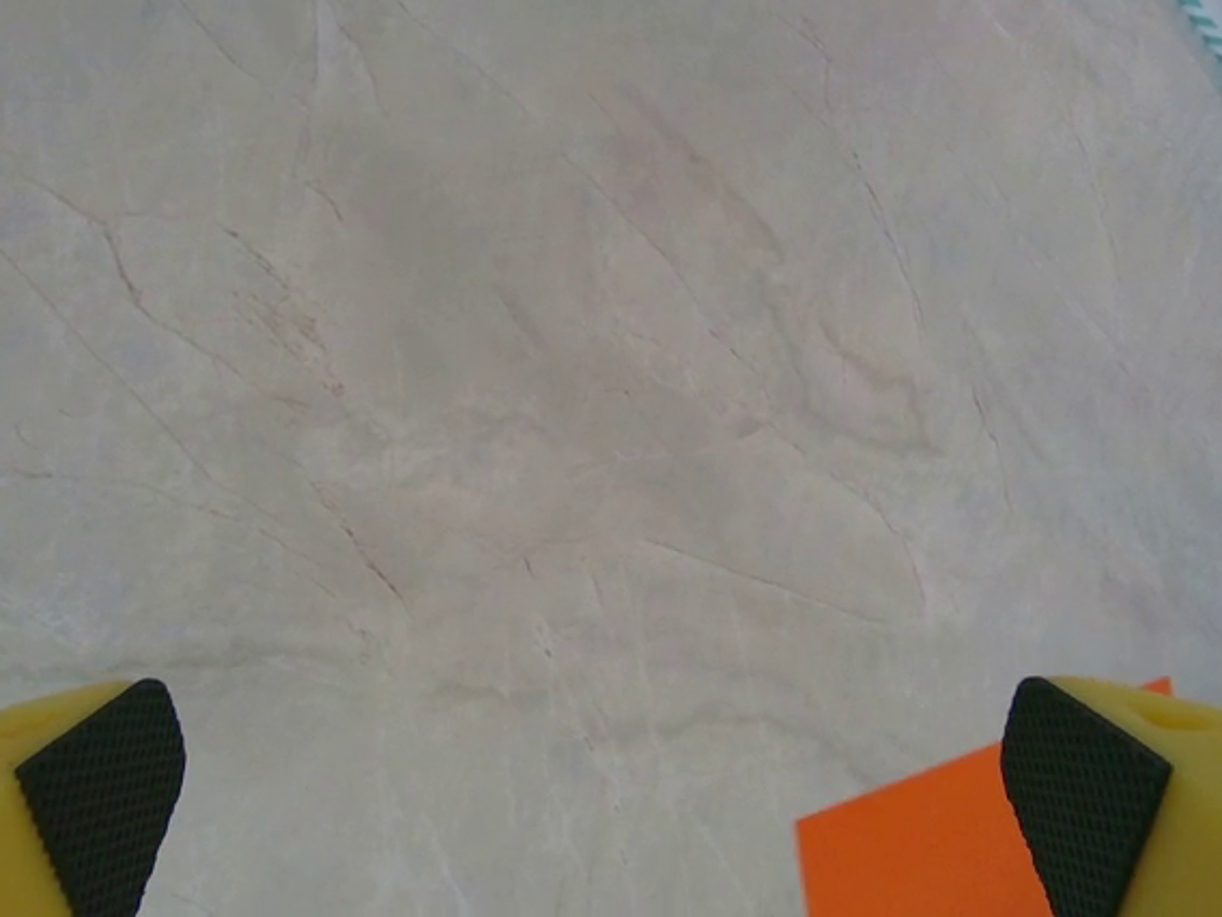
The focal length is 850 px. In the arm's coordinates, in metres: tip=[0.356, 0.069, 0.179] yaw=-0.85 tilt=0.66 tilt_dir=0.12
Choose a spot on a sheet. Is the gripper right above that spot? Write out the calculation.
Sheet: pixel (928, 847)
Spot straight below the gripper: (361, 568)
Gap right in the image ~ 0.205 m
Gap up in the image ~ -0.115 m
Image right, in the arm's axes = (cos(yaw), sin(yaw)) = (cos(-0.85), sin(-0.85)) = (0.660, -0.751)
Image up, in the arm's axes = (-sin(yaw), cos(yaw)) = (0.751, 0.660)
Move = gap right * image right + gap up * image up = 0.205 * (0.660, -0.751) + (-0.115) * (0.751, 0.660) = (0.049, -0.230) m
Goal = tip + move = (0.356, 0.069) + (0.049, -0.230) = (0.405, -0.161) m
Distance to move = sqrt(0.049**2 + (-0.230)**2) = 0.235 m
Lined up (within 0.02 m)? 0.235 >= 0.02, so no
